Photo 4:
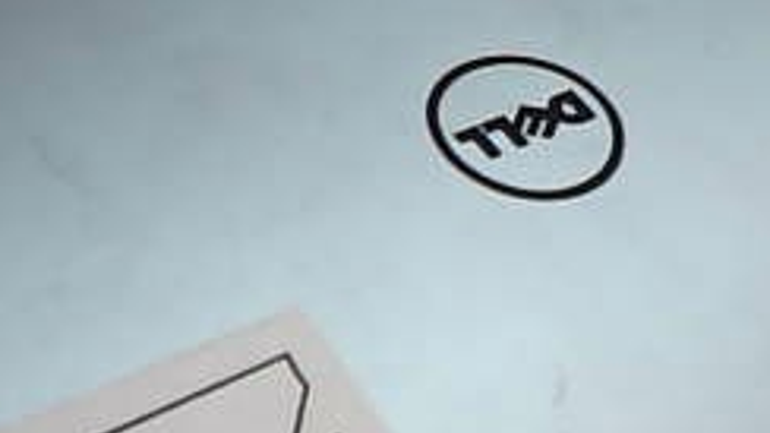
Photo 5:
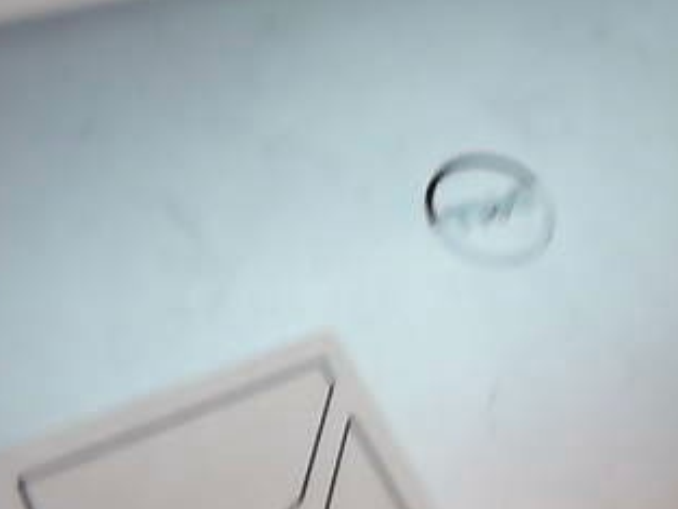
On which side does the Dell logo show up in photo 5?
Right.
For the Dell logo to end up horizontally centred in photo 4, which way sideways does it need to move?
Left.
